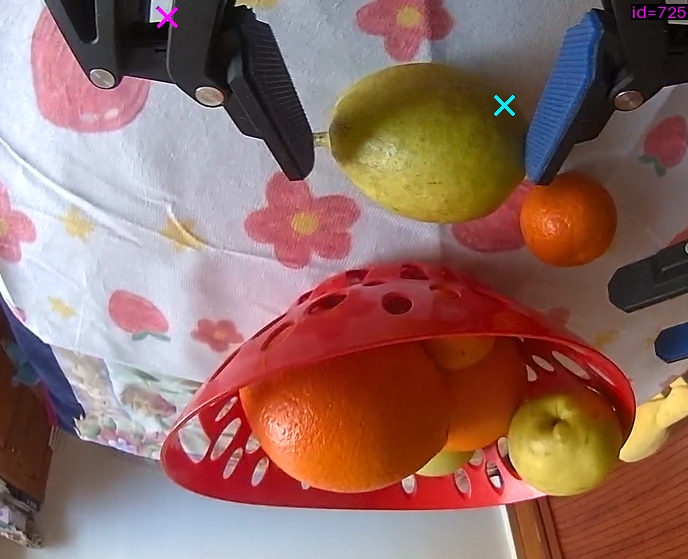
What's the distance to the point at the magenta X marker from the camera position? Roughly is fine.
about 12 cm
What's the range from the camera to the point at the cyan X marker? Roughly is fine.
about 11 cm
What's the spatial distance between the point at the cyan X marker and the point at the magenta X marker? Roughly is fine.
about 13 cm
